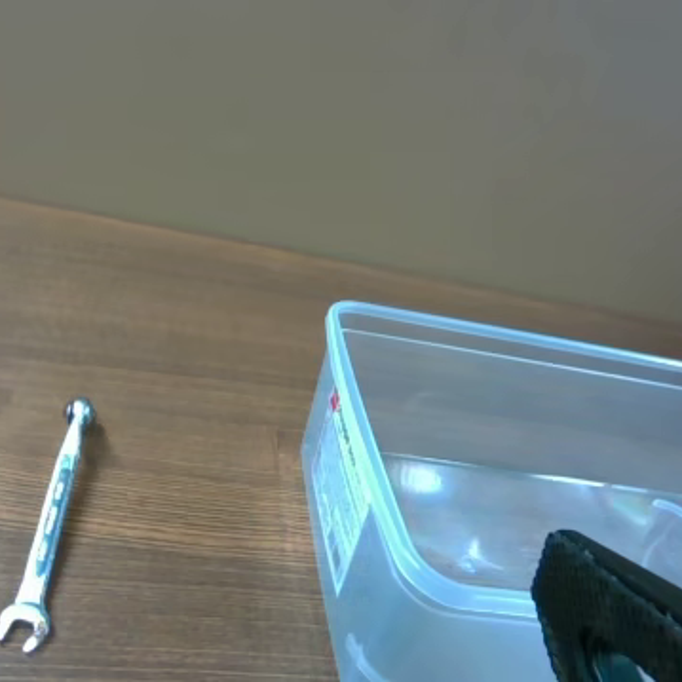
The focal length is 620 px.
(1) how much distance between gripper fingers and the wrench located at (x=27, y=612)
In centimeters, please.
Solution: Approximately 19.1 centimetres
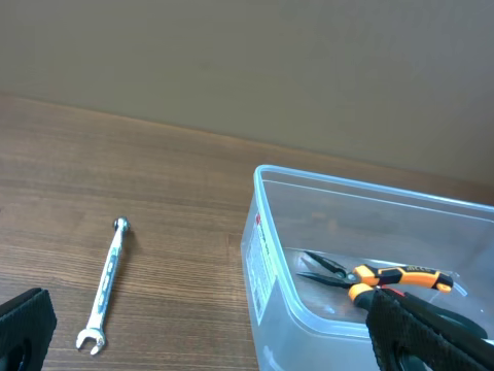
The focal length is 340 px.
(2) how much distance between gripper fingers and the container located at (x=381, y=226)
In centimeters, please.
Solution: Approximately 33.9 centimetres
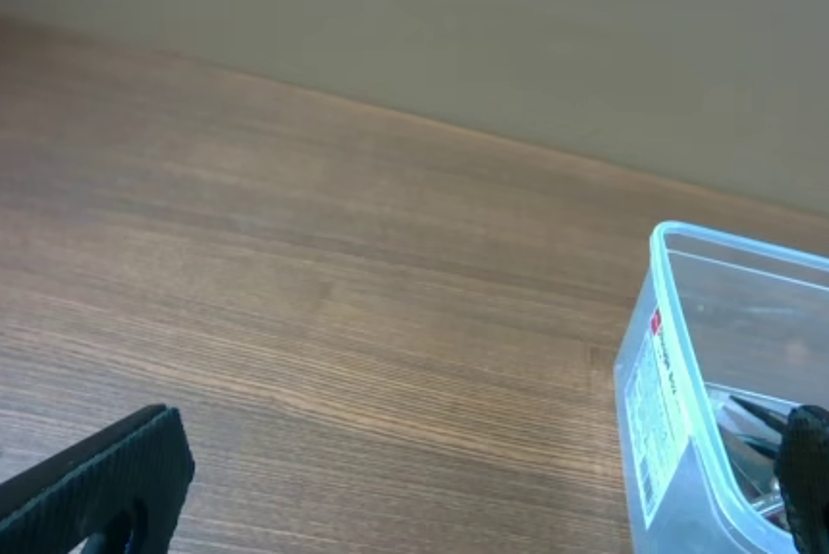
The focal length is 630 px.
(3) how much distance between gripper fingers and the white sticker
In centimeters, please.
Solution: Approximately 18.0 centimetres
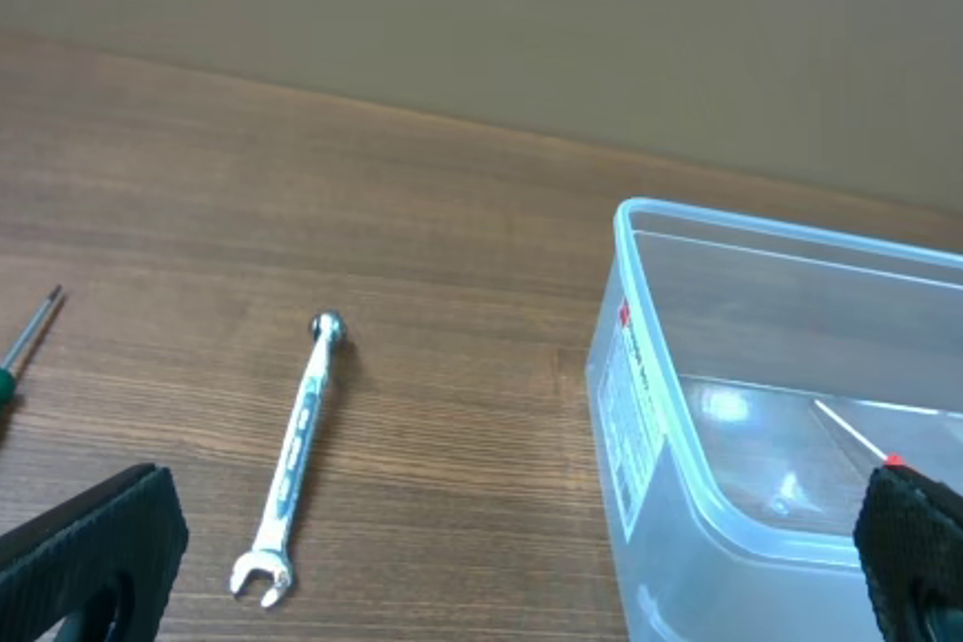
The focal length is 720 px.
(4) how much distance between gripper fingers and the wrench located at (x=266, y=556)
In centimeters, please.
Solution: Approximately 19.1 centimetres
